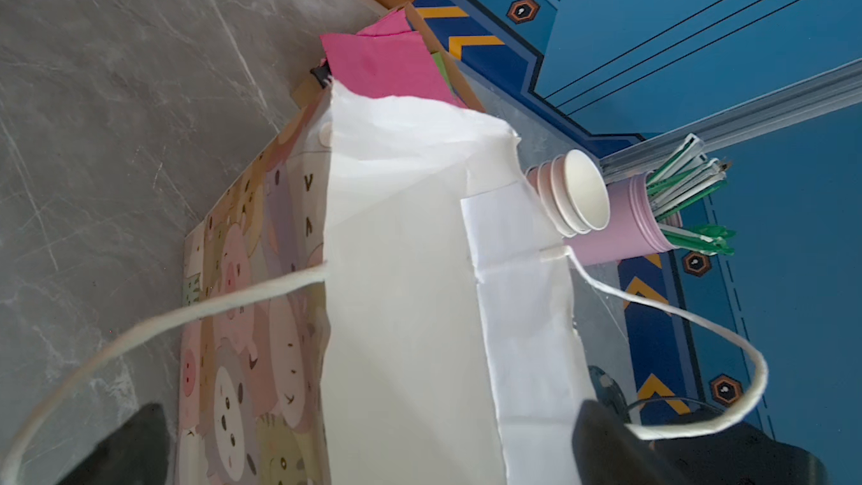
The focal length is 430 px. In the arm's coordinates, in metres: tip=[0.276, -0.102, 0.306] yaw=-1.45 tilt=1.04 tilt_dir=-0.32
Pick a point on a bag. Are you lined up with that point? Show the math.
Bag: pixel (241, 370)
Spot straight below the gripper: (125, 402)
Error right in the image ≈ 0.022 m
Error up in the image ≈ 0.015 m
Image right, in the arm's axes = (cos(yaw), sin(yaw)) = (cos(-1.45), sin(-1.45)) = (0.121, -0.993)
Image up, in the arm's axes = (-sin(yaw), cos(yaw)) = (0.993, 0.121)
Move = error right × image right + error up × image up = 0.022 × (0.121, -0.993) + 0.015 × (0.993, 0.121) = (0.018, -0.020) m
Goal = tip + move = (0.276, -0.102) + (0.018, -0.020) = (0.294, -0.122) m
Length of the move = √(0.018² + (-0.020)²) = 0.027 m
Lined up (within 0.02 m)? 0.027 ≥ 0.02, so no
